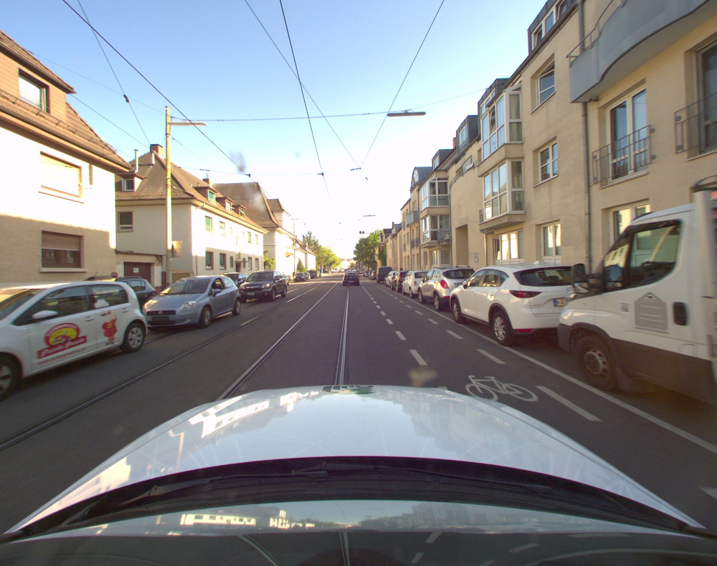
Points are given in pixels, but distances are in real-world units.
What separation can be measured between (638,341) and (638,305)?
1.33ft

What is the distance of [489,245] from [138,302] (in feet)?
51.7

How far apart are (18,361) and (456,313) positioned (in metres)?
9.07

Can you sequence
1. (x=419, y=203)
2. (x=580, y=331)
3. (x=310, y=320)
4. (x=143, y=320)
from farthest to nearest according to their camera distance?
(x=419, y=203), (x=310, y=320), (x=143, y=320), (x=580, y=331)

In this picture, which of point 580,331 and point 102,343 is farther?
point 102,343

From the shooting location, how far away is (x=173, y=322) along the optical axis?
797cm

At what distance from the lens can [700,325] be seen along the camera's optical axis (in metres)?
2.90

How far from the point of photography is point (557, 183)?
34.0ft

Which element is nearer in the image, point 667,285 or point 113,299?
point 667,285

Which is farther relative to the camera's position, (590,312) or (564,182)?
(564,182)

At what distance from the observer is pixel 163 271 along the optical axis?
1848 cm

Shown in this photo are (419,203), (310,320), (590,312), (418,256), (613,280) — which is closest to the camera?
(613,280)

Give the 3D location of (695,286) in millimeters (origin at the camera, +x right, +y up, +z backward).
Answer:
(3021, -20, -2958)

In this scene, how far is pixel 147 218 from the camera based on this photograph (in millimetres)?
21729

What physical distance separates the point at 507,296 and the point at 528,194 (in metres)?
7.61

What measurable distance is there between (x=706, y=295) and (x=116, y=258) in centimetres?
1928

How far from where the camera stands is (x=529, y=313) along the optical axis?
5921mm

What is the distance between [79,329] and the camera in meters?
4.83

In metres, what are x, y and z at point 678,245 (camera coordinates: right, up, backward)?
(3.06, 0.36, -3.12)

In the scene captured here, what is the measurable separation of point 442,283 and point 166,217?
1679 centimetres

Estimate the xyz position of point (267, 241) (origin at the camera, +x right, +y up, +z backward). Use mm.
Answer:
(-14351, 6461, -47591)

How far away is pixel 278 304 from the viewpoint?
568 inches

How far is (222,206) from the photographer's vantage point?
30.1m
